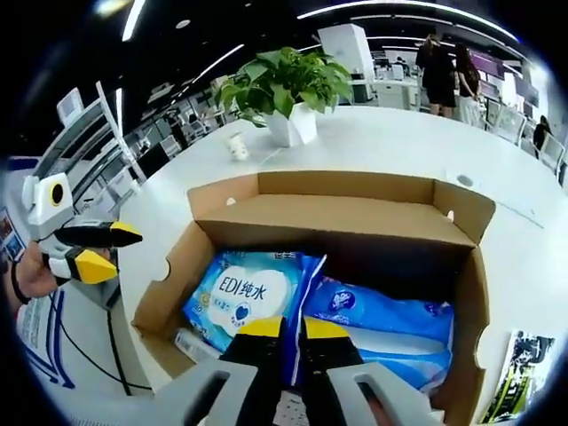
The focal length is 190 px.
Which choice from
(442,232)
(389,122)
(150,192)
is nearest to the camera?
(442,232)

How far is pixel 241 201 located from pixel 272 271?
0.513 feet

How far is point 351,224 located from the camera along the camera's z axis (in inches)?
6.07

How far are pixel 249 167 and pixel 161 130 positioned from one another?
575.0 cm

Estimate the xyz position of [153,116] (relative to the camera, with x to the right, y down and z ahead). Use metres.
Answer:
(-4.113, -3.349, 3.701)

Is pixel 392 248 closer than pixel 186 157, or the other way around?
pixel 392 248

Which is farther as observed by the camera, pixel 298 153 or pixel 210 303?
pixel 298 153

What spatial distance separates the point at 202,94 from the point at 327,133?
6.08m

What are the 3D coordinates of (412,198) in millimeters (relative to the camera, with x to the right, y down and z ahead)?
(171, -44, 227)

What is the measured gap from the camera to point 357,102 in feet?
10.65

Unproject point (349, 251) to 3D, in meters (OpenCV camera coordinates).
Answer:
(0.046, 0.018, 0.147)

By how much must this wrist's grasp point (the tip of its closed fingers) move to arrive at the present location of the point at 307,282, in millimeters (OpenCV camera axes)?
(0, -16, 6)

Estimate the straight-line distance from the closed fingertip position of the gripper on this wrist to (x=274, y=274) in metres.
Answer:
0.05

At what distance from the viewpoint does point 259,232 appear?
180 mm

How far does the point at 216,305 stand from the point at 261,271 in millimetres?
63

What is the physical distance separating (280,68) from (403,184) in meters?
0.36

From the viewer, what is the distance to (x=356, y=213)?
0.606ft

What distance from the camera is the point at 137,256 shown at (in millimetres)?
368

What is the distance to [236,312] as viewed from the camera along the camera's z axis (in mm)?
159

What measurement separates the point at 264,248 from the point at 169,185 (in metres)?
0.73

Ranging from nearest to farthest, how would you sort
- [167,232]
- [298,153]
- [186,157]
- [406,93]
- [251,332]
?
[251,332]
[167,232]
[298,153]
[186,157]
[406,93]

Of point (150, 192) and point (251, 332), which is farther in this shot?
point (150, 192)

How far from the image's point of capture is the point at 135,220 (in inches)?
21.89

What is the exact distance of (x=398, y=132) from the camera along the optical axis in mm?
449

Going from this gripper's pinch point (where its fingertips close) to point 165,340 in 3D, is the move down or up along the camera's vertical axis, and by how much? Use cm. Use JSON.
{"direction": "down", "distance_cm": 7.8}

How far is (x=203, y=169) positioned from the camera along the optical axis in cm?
63.9

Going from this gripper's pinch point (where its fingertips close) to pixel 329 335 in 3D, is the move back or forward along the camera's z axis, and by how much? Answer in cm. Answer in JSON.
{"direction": "back", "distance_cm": 4.4}
